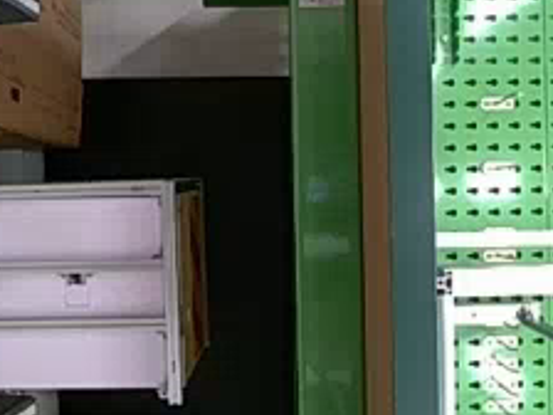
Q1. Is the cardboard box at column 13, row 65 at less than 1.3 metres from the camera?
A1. Yes.

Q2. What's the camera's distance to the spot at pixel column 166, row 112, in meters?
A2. Approximately 1.26 metres.

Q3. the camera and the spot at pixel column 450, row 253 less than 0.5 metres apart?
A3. No.

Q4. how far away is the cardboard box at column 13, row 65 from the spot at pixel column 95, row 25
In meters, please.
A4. Approximately 0.56 metres.

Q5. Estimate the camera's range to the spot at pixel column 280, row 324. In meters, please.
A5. Approximately 1.25 metres.

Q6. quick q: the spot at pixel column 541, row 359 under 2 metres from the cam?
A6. Yes.

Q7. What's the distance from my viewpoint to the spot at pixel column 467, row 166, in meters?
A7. Approximately 1.22 metres.

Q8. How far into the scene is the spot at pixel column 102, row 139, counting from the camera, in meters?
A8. Approximately 1.26 metres.

